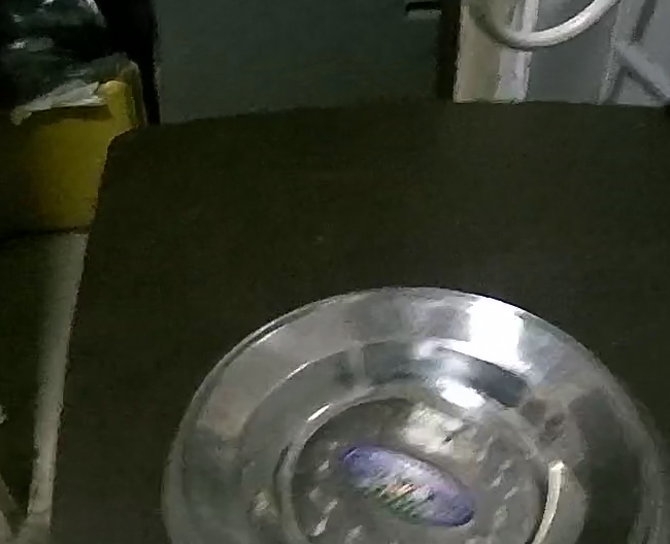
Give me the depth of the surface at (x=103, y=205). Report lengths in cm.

44.7 centimeters

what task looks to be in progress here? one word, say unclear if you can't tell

Unclear

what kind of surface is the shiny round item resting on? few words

a dark tabletop

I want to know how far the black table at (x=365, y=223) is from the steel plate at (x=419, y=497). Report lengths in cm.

19.1 centimeters

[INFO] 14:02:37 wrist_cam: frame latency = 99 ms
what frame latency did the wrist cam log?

99 ms

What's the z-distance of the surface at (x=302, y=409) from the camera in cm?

28.2 centimeters

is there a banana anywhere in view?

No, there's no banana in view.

